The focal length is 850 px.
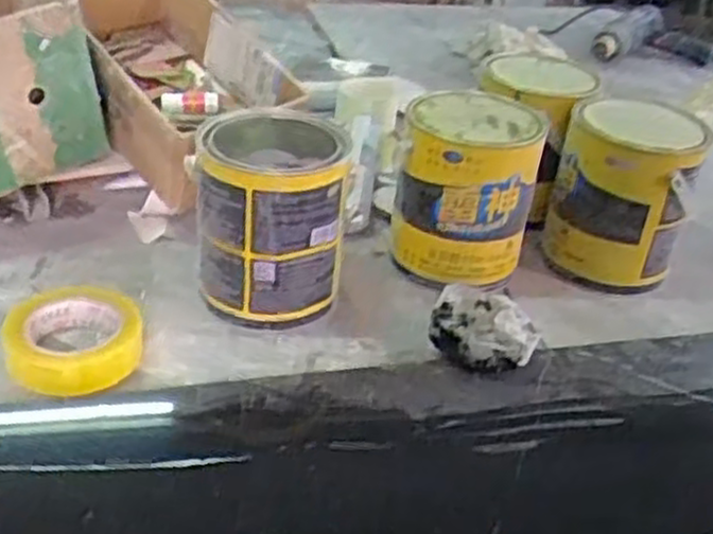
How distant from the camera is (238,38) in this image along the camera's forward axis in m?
1.03

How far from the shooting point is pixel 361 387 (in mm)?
737

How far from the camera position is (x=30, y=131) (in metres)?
0.81

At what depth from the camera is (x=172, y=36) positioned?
3.358 feet

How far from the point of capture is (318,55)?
4.875 feet

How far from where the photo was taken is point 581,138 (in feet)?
2.87

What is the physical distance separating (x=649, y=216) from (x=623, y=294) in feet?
0.30

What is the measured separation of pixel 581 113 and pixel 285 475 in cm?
51.4

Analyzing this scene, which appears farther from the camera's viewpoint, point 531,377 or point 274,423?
point 531,377

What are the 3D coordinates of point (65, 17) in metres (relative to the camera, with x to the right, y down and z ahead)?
(-0.265, -0.228, 0.766)

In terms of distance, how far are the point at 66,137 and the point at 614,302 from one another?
1.945 ft

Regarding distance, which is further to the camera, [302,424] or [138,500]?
[302,424]

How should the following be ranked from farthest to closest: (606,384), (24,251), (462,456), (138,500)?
(24,251)
(606,384)
(462,456)
(138,500)

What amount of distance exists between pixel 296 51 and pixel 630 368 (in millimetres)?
938

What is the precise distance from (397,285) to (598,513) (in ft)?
1.10

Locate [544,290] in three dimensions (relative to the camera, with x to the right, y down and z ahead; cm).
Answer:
(20.1, 2.6, 90.8)

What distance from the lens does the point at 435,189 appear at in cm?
83.7

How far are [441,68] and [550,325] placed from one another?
2.567 feet

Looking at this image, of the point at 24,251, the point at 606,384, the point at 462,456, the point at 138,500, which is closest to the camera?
the point at 138,500

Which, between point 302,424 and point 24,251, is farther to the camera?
point 24,251

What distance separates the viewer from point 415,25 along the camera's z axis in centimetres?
169.3

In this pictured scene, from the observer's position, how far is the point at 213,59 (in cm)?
105.6

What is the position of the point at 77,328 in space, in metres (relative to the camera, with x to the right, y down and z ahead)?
(-0.256, 0.057, 0.773)
